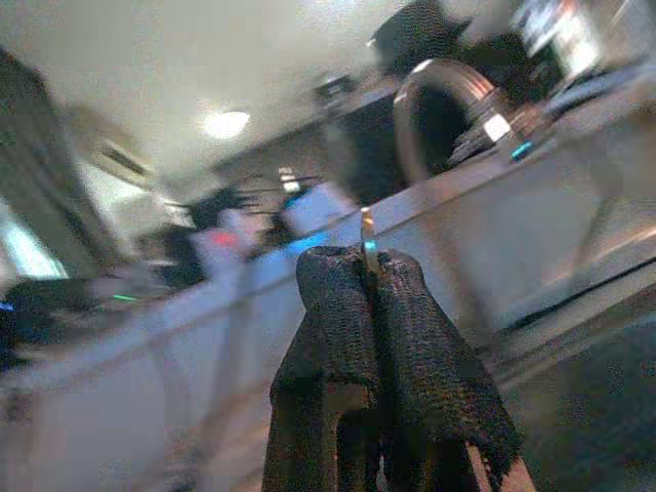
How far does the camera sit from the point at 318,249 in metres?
0.10

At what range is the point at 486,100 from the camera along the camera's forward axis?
1.012 ft

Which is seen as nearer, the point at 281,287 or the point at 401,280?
the point at 401,280

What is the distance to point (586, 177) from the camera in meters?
0.57

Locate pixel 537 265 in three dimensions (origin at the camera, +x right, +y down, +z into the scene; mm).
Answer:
(282, 22, 569)

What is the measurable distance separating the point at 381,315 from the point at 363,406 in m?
0.02

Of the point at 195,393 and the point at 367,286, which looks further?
the point at 195,393

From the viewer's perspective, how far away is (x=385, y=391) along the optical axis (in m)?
0.06

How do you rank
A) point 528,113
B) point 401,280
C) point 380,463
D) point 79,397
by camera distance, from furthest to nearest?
point 79,397 > point 528,113 > point 401,280 > point 380,463

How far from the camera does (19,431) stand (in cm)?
49.8

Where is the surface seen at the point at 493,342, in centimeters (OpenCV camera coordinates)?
(18.6, 10.7, 47.9)

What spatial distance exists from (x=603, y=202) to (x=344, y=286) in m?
0.63

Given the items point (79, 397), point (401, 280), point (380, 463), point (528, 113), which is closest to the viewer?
point (380, 463)

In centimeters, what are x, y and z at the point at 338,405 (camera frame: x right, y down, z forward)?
(0.1, 2.1, 5.7)

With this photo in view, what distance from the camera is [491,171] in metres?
0.54

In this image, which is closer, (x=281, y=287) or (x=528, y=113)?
(x=528, y=113)

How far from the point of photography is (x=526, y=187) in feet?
1.85

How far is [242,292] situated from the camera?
1.664 feet

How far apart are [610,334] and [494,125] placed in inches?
12.50

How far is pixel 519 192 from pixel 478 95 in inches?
11.52

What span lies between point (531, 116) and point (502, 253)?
0.965 feet

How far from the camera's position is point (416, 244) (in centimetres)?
53.5

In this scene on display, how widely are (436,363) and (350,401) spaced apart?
1.5 centimetres
